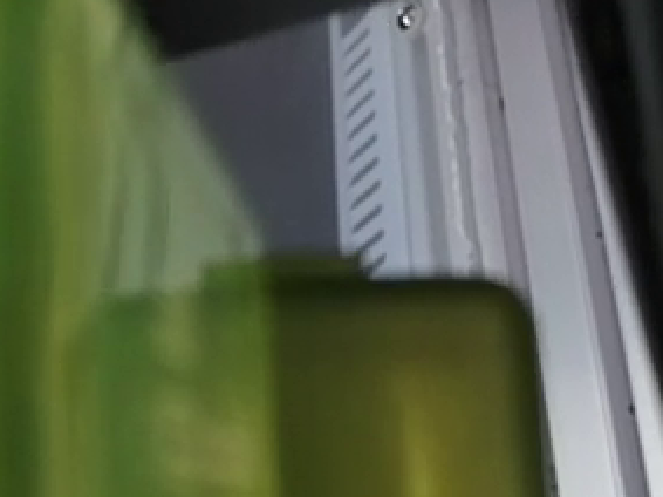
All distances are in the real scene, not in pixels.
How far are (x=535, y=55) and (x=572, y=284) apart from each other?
8.7 centimetres

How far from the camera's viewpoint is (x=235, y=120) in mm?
556

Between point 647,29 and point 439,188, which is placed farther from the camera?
point 439,188

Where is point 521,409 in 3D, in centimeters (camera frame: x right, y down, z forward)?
(1.1, 0.9, 6.9)

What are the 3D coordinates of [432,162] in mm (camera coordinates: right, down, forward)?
(34, -29, 405)

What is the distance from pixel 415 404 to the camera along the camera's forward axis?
0.224ft

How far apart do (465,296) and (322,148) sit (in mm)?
406

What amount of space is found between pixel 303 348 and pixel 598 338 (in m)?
0.26

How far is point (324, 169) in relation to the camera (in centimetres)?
46.7

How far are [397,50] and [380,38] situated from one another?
0.02 meters

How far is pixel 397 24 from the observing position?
0.46 meters

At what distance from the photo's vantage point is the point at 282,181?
0.49 metres

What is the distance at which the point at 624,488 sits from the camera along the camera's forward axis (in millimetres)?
291

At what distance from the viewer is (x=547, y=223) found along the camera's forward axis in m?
0.35

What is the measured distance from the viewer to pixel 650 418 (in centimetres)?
29.1

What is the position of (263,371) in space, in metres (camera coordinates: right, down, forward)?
(-0.004, 0.007, 0.068)

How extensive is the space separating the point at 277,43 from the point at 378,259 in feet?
0.55

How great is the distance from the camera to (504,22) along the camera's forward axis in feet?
1.31
